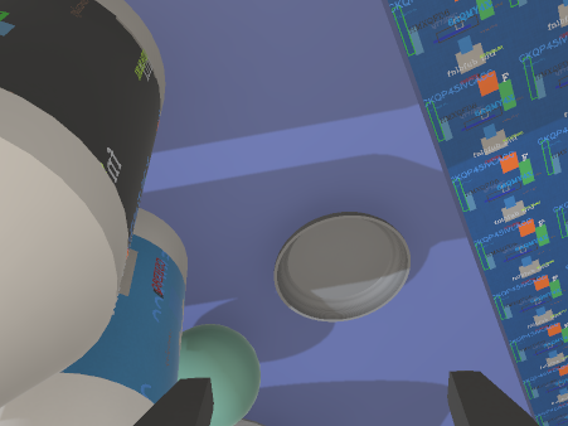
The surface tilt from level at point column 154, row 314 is 90 deg.
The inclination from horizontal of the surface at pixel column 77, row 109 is 90 deg.
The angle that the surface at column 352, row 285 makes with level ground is 0 deg.
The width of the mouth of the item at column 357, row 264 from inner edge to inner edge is 5 centimeters.
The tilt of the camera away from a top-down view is 35 deg.
